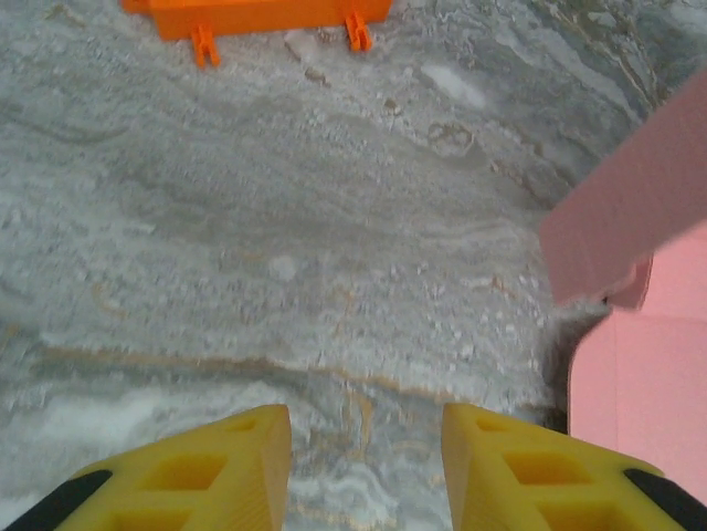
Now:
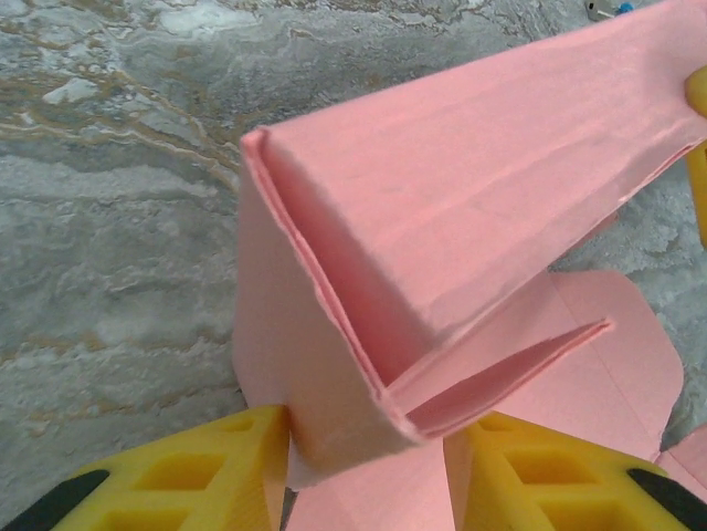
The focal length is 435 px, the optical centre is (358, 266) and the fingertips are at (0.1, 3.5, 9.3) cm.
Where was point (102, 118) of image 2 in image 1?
[607, 42]
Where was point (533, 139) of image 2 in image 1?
out of view
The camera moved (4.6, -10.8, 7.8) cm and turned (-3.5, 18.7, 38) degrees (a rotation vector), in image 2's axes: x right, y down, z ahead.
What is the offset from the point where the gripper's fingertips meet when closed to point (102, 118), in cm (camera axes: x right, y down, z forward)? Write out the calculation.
In image 1: (607, 42)
Lens distortion: small
With the camera's turn undone = (607, 42) rotated by (3.5, -18.7, -38) degrees = (273, -35)
Shift in x = 273 − 102 = 171 px
Pixels from centre = 273 − 358 = -85 px
Depth = (focal length × move right − pixels from centre × move ahead) / shift = (435 × 4.6 − (-85) × 7.8) / 171 = (2001 − (-663)) / 171 = 2664 / 171 = 15.6 cm
Right of the camera = (x − centre x) × depth / focal length = (102 − 358) × 15.6 / 435 = -9.2 cm
Down from the camera = (y − centre y) × depth / focal length = (118 − 266) × 15.6 / 435 = -5.3 cm
From the fingertips = (right, down, depth) − fingertips = (-9.2, -5.3, 15.6) − (0.1, 3.5, 9.3) = (-9.3, -8.8, 6.3) cm
Would the fingertips close on that exact spot? no
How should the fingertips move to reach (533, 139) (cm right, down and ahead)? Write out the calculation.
In image 1: out of view, so can't triangulate
Depth ≈ 7.9 cm
Right of the camera = (x − centre x) × depth / focal length = (533 − 358) × 7.9 / 435 = 3.2 cm
Down from the camera = (y − centre y) × depth / focal length = (139 − 266) × 7.9 / 435 = -2.3 cm
From the fingertips = (right, down, depth) − fingertips = (3.2, -2.3, 7.9) − (0.1, 3.5, 9.3) = (3.1, -5.8, -1.4) cm
Would the fingertips close on that exact spot? no
